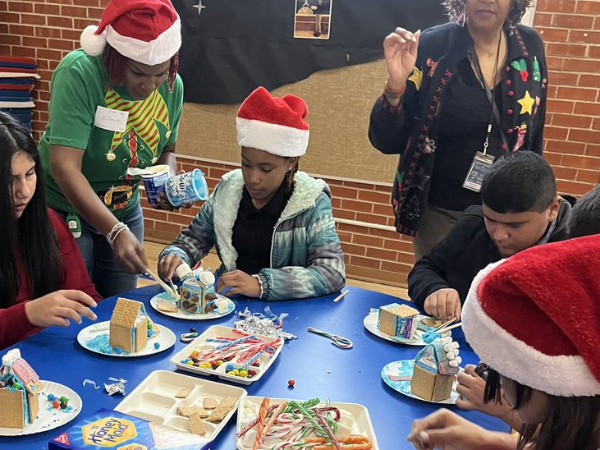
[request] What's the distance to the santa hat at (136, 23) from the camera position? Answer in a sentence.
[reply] The range from the camera to the santa hat at (136, 23) is 8.2 feet.
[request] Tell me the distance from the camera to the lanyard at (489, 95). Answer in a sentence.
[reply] The camera is separated from the lanyard at (489, 95) by 8.8 feet.
